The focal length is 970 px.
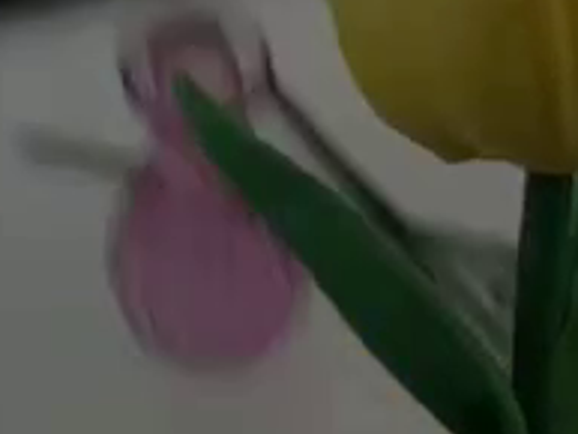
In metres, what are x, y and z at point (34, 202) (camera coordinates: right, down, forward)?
(-0.092, -0.004, 0.379)

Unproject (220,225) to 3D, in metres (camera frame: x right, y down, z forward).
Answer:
(-0.024, 0.004, 0.371)

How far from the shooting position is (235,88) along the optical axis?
39.9cm

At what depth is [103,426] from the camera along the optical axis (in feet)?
1.136

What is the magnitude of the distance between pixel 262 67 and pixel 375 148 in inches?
2.23

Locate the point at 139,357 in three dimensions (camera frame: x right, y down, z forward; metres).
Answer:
(-0.052, 0.051, 0.357)

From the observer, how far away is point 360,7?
0.283 feet

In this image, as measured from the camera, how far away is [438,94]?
0.084m

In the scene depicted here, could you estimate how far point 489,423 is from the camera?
0.102 meters

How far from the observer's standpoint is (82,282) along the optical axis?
36.7 cm

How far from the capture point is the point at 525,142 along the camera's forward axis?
84 mm

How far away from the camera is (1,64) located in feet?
1.318

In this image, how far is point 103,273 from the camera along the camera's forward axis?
1.209 ft

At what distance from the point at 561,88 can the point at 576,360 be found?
3.9 centimetres
